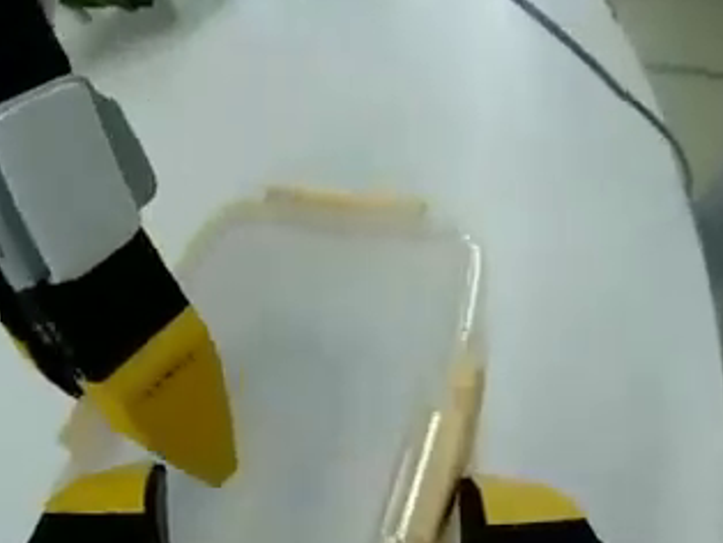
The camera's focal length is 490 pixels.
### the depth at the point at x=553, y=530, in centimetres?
7.9

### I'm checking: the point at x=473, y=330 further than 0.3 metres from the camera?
no

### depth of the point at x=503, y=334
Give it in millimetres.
220

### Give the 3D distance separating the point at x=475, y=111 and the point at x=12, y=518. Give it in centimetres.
39.5

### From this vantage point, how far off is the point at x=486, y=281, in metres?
0.239

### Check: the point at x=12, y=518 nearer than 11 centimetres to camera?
no

